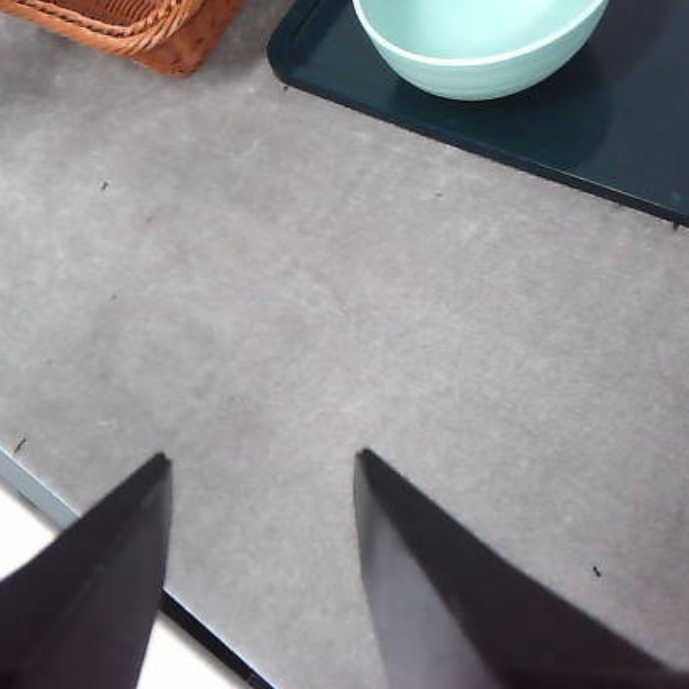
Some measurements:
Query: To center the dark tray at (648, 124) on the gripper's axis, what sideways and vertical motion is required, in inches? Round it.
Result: Right by 7 in; up by 1 in
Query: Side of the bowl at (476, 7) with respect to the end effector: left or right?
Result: Right
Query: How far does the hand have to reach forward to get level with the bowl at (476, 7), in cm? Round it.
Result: 31 cm
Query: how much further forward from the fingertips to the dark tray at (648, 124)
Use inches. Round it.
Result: 9 in
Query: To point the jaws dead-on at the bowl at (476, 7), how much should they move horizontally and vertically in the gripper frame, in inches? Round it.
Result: Right by 5 in; up by 3 in
